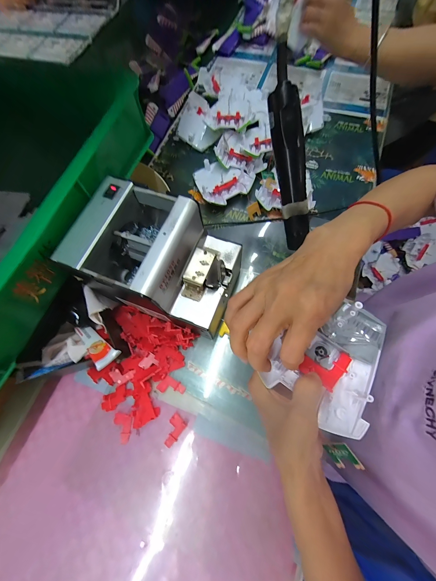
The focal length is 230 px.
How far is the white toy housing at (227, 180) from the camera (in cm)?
42.8
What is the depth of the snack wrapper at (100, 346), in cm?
29.3
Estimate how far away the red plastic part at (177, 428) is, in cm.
30.0
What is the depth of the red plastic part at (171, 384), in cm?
31.8
